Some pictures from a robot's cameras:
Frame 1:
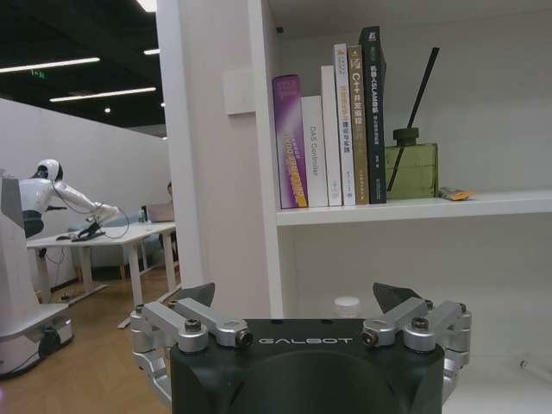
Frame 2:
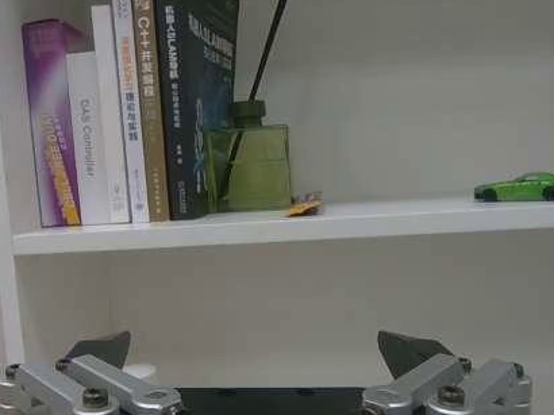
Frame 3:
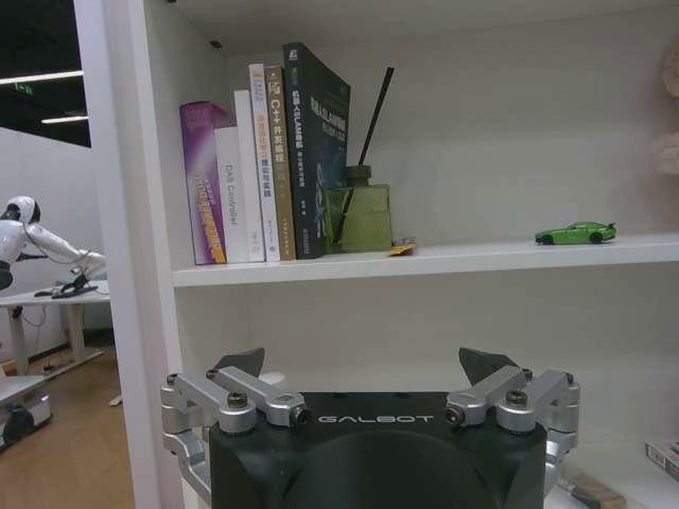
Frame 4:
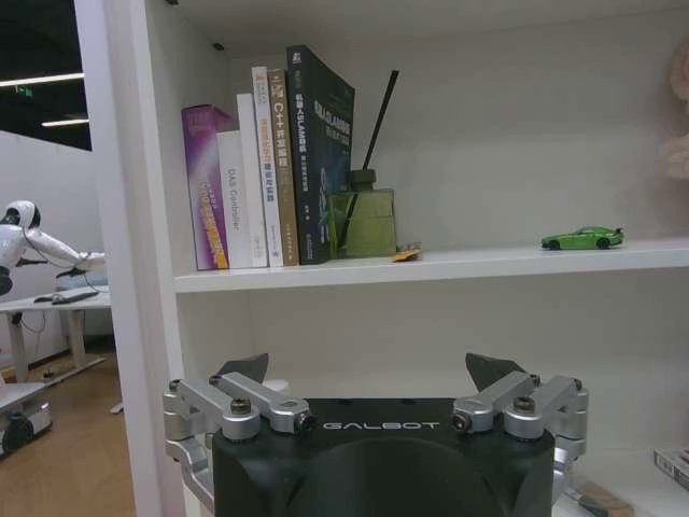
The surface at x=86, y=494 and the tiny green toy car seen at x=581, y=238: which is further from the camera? the surface at x=86, y=494
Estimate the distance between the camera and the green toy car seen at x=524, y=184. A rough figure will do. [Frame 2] about 0.49 m
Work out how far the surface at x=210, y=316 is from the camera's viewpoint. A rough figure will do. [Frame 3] about 0.58 m
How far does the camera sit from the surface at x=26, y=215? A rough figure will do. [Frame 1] about 2.27 m
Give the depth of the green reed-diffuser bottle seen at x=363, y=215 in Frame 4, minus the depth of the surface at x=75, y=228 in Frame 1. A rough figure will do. -3.07 m
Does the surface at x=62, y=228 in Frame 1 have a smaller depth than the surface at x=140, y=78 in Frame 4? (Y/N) N
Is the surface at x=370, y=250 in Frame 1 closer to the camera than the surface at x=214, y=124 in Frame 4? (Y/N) N
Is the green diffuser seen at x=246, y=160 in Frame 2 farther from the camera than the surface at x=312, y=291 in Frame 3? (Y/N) N
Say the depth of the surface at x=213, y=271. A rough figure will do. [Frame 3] about 0.48 m
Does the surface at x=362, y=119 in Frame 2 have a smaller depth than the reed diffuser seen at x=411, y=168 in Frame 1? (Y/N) N
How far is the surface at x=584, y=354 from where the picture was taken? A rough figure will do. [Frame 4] about 0.67 m
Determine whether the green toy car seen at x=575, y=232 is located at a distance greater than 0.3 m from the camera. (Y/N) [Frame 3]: Y
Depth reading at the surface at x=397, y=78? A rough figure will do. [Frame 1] about 0.66 m
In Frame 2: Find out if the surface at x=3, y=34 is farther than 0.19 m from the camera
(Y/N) Y
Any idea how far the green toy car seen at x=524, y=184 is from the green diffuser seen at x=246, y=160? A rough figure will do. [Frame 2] about 0.26 m
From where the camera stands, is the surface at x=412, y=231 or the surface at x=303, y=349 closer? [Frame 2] the surface at x=412, y=231
